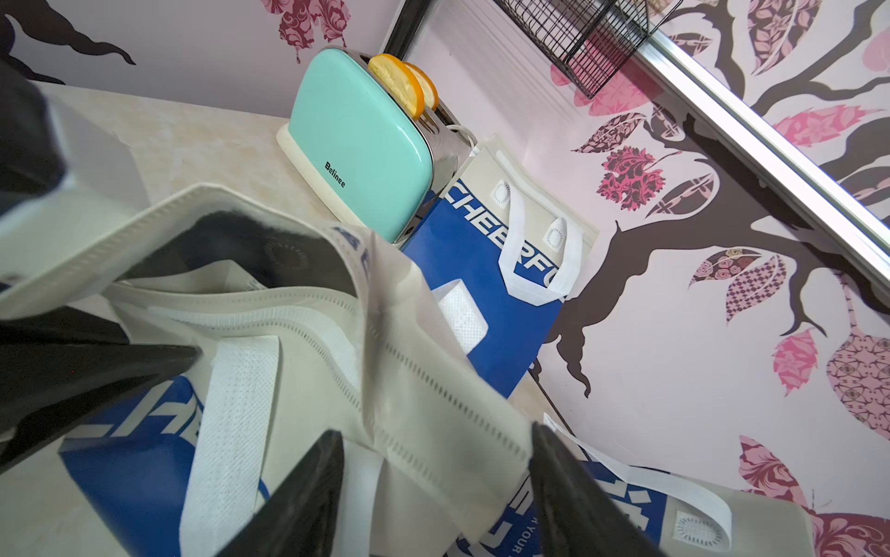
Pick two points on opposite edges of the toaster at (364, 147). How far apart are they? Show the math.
Real size ≈ 18.5 cm
Edges: (327, 206), (395, 99)
Size in pixels = √((395 − 327)² + (206 − 99)²) = 127 px
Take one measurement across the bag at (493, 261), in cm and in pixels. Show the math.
Real size ≈ 19.1 cm
Edges: (430, 211), (557, 312)
Size in pixels = √((557 − 430)² + (312 − 211)²) = 162 px
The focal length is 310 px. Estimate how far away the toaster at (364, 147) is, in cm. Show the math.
Depth = focal length × real size ÷ size in pixels = 310 × 18.5 ÷ 127 = 45.2 cm
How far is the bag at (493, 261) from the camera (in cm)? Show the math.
Depth = focal length × real size ÷ size in pixels = 310 × 19.1 ÷ 162 = 36.5 cm
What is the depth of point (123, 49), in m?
0.426
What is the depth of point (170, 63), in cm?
46.6
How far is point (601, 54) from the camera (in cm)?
43.3
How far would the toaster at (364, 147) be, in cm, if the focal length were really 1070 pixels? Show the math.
Depth = focal length × real size ÷ size in pixels = 1070 × 18.5 ÷ 127 = 155.9 cm
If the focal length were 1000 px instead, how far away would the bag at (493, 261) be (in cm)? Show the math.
Depth = focal length × real size ÷ size in pixels = 1000 × 19.1 ÷ 162 = 117.9 cm
